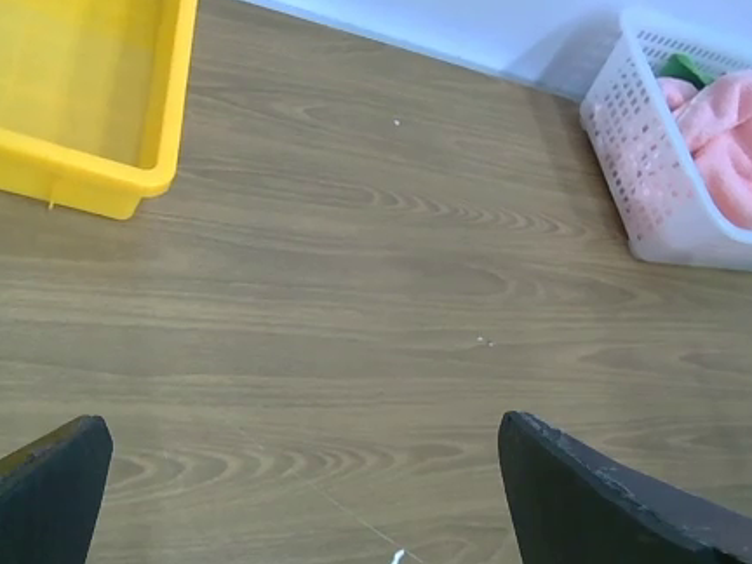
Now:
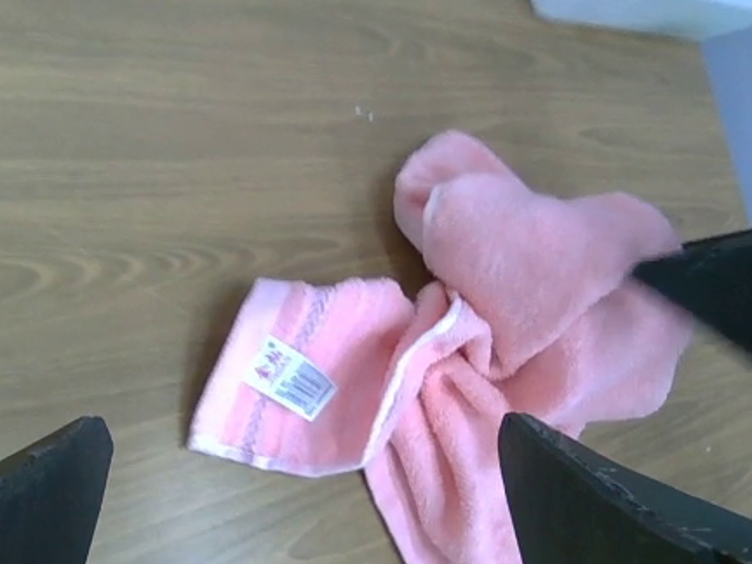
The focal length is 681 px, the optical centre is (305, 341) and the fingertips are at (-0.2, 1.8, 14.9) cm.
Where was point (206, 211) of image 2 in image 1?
[355, 419]
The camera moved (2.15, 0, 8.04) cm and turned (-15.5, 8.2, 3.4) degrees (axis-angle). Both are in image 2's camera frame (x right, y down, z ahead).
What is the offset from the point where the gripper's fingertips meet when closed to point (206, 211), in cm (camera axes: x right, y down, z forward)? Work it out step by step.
Match in image 1: (355, 419)
Lens distortion: small
Corrected for the turn = (355, 419) rotated by (15.5, -8.2, -3.4) degrees = (256, 233)
Parallax in x = 256 − 206 = 50 px
Pixels from centre = 256 − 305 = -49 px
Depth = (focal length × move right − pixels from centre × move ahead) ÷ parallax = (681 × 2.15 − (-49) × 8.04) ÷ 50 = (1464.15 − (-393.96)) ÷ 50 = 1858.11 ÷ 50 = 37.2 cm
Right of the camera = (x − centre x) × depth ÷ focal length = (206 − 305) × 37.2 ÷ 681 = -5.4 cm
Down from the camera = (y − centre y) × depth ÷ focal length = (211 − 341) × 37.2 ÷ 681 = -7.1 cm
Offset = (right, down, depth) − fingertips = (-5.4, -7.1, 37.2) − (-0.2, 1.8, 14.9) = (-5.2, -8.9, 22.3) cm
Would the fingertips close on that exact spot? no
